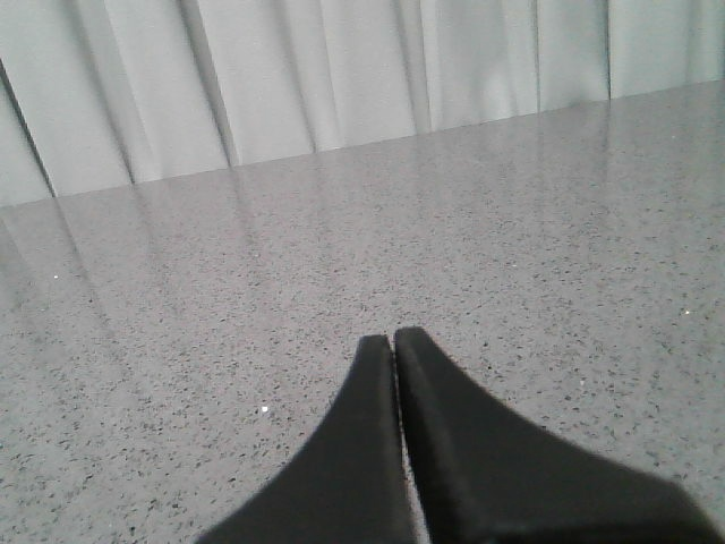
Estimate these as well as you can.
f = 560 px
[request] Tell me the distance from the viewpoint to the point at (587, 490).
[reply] It's about 5.5 centimeters away.
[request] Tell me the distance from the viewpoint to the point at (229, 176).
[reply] It's about 68.6 centimeters away.
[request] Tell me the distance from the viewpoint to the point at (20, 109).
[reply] It's about 68.9 centimeters away.
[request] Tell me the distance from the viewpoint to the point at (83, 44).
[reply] It's about 66.8 centimeters away.
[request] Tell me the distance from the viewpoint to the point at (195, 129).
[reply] It's about 70.8 centimeters away.
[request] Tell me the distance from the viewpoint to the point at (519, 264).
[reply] It's about 36.2 centimeters away.
